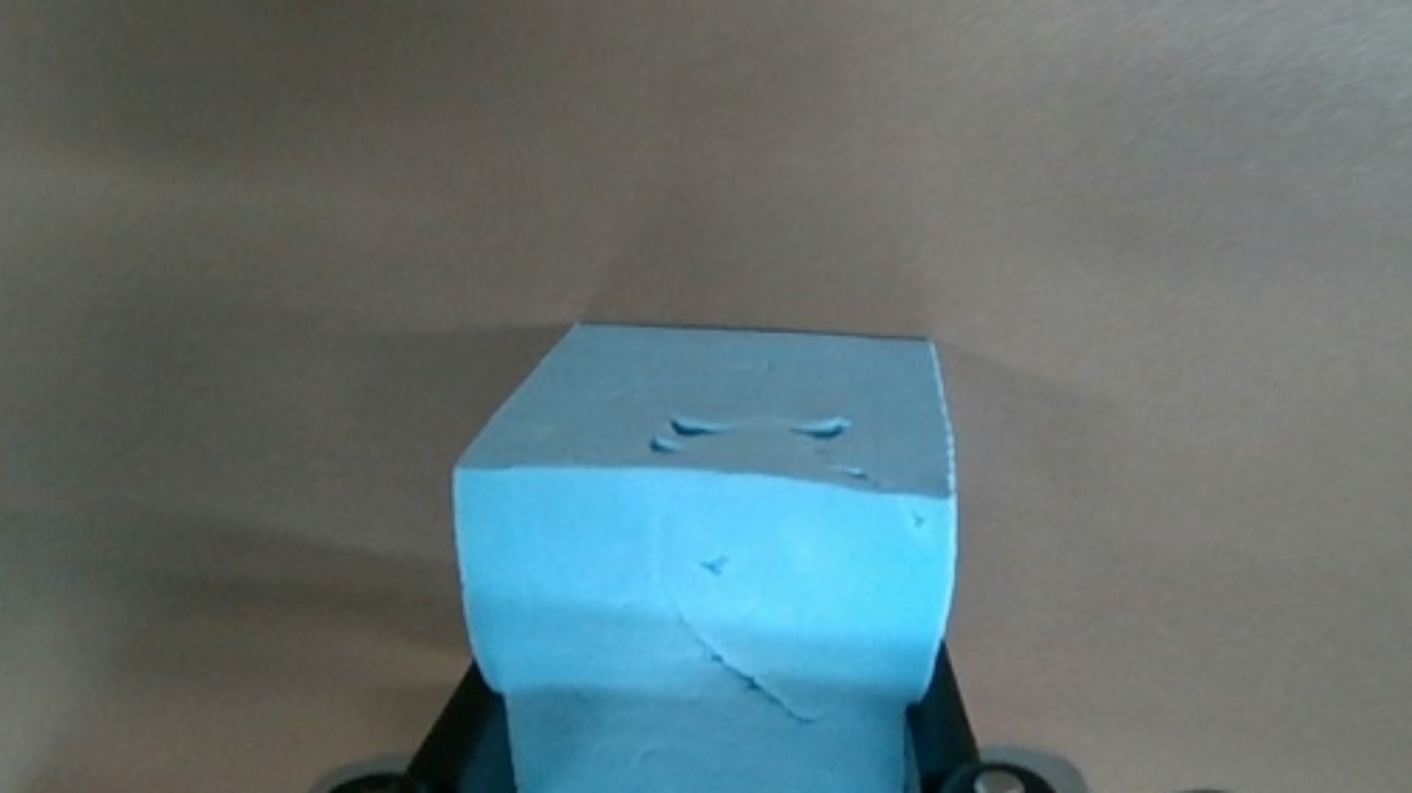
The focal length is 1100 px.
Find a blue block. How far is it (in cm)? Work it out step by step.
Location: (710, 515)
Opposite edges: (466, 603), (945, 629)
Apparent span = sqrt((945 - 466)**2 + (629 - 603)**2) = 480 px
Physical span ~ 5.8 cm
Distance = focal length * physical span / apparent span = 1100 * 5.8 / 480 = 13.3 cm
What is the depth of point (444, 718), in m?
0.134
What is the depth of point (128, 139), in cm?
18.4
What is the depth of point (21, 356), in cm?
19.5
